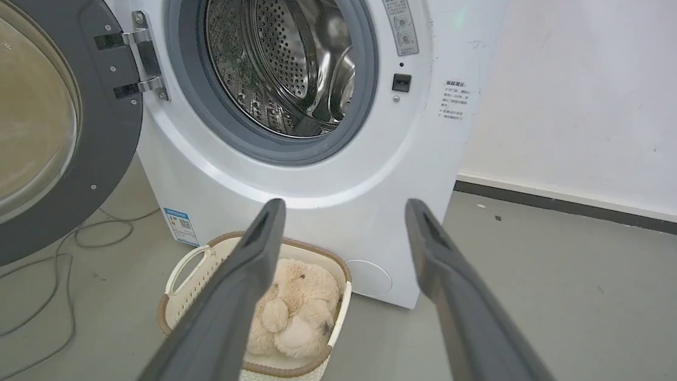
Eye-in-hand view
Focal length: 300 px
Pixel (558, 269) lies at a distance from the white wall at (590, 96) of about 457 millimeters.
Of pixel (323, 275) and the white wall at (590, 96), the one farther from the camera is the white wall at (590, 96).
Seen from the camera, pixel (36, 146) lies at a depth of 386 millimeters.
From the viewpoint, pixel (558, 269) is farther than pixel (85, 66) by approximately 353 millimeters.
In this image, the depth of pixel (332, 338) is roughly 447 millimeters.
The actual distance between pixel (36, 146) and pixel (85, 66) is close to 129 millimeters.
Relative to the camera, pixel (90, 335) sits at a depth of 595 millimeters.
